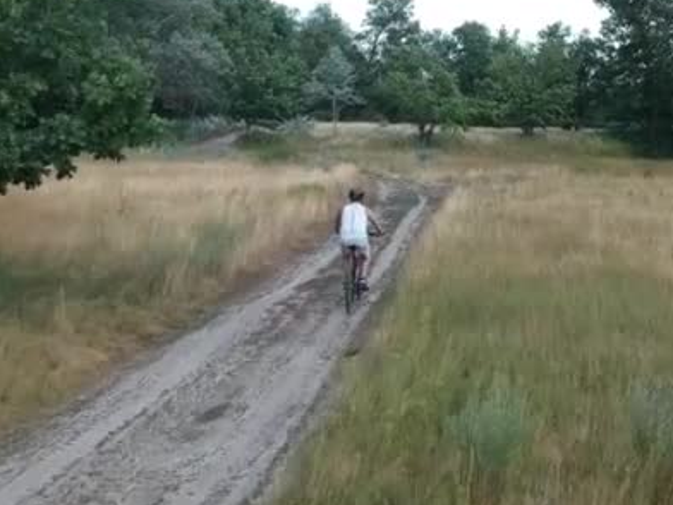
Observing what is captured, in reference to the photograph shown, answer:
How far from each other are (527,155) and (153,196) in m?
43.4

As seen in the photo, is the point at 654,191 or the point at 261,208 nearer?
the point at 261,208

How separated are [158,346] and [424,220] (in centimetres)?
1457

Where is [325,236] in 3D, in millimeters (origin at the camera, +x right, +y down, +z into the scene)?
(-254, -376, 21942)

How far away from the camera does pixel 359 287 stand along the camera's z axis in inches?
546

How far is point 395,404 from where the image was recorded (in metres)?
7.72

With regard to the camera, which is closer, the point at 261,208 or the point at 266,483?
the point at 266,483

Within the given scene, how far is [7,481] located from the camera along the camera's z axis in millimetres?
6770

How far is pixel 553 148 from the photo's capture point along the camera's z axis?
2708 inches

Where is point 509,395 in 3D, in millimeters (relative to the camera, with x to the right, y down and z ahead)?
(1347, 1120, 7381)

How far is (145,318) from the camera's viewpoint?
40.6ft

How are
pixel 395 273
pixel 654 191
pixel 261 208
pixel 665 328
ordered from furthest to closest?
pixel 654 191
pixel 261 208
pixel 395 273
pixel 665 328

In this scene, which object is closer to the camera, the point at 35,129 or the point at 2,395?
the point at 2,395

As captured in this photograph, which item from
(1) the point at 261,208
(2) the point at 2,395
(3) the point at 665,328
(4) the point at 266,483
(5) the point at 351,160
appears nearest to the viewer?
(4) the point at 266,483

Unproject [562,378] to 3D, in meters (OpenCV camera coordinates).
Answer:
(2.04, 1.14, 8.54)

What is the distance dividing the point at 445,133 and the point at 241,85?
1575cm

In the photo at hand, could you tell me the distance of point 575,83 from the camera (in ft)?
250

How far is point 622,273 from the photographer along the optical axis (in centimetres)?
1503

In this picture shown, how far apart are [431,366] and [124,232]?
425 inches

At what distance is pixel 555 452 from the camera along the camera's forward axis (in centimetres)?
668

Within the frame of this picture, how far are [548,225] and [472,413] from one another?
1601 cm

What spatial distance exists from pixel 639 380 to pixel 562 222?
606 inches

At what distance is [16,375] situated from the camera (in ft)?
29.9
